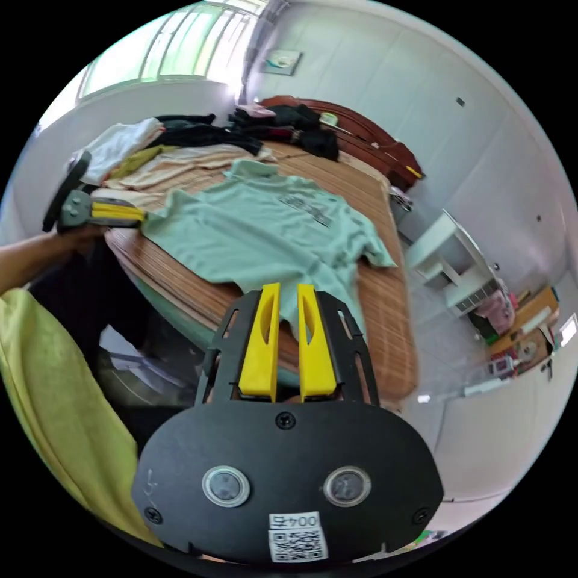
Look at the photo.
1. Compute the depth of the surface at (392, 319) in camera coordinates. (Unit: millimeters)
Approx. 393 mm.
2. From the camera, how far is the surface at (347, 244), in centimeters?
Approx. 46.4 cm.
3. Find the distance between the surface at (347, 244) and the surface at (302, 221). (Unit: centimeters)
Approx. 15.6 cm.
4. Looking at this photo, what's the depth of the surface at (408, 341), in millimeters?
Approx. 356 mm.
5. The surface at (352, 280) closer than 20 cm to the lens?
No.
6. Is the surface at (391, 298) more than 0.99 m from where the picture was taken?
No.
